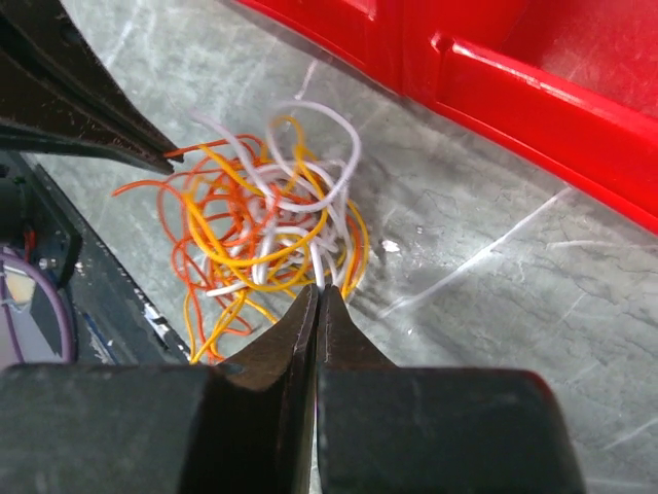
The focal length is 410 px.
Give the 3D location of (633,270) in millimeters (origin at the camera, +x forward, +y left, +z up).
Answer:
(131, -98, -8)

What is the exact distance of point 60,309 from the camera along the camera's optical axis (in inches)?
13.21

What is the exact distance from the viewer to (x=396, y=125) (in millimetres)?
178

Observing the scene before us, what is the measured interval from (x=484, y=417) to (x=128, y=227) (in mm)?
317

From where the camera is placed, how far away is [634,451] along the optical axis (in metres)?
0.13

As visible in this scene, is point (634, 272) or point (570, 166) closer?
point (570, 166)

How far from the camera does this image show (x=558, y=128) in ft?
0.35

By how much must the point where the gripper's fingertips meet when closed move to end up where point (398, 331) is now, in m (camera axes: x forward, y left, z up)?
(0.029, -0.032, -0.020)

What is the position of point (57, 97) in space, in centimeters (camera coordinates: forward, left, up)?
(13.3, 9.3, 4.9)

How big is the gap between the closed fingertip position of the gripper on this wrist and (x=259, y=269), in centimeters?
2.7

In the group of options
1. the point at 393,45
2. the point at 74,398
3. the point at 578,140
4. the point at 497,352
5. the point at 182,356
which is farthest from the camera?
the point at 182,356

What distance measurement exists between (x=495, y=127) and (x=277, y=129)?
12.7 cm

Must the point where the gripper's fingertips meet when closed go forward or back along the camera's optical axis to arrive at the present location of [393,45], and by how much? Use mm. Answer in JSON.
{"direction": "back", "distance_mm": 19}

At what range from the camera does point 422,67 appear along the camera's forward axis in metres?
0.13

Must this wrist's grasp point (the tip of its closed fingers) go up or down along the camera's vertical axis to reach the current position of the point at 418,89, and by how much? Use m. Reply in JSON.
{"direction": "up", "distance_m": 0.071}

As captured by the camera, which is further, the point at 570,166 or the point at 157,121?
the point at 157,121

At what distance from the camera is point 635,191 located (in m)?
0.10

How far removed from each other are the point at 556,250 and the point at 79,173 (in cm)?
36.3

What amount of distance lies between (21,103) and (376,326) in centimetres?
15.3

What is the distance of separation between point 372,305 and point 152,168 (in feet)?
0.40

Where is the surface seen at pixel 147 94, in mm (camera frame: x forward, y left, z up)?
(285, 135, 107)

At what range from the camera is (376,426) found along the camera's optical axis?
0.100ft

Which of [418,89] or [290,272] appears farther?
[290,272]

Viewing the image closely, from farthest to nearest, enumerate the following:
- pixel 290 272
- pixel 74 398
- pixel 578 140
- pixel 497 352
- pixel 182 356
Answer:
pixel 182 356 → pixel 290 272 → pixel 497 352 → pixel 578 140 → pixel 74 398

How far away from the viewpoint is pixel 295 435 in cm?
6.2

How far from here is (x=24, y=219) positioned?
0.36m

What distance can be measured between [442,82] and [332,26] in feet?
0.17
